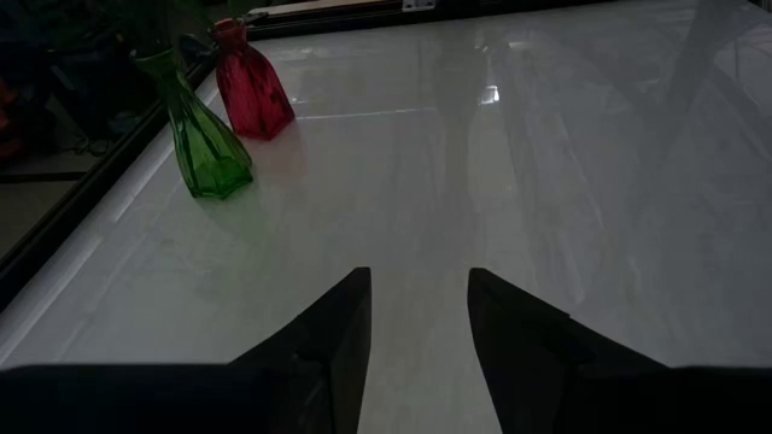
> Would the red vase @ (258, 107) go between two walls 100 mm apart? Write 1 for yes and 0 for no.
1
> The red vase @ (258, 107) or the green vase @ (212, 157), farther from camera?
the red vase
